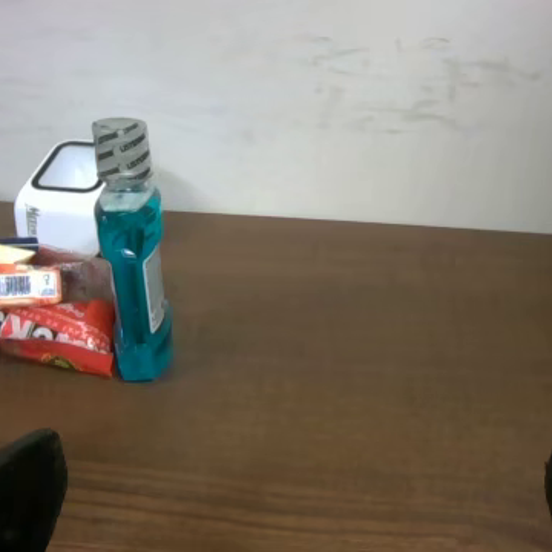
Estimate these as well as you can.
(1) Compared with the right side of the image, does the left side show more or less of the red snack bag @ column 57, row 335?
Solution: more
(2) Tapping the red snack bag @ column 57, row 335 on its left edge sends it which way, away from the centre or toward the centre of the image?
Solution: toward the centre
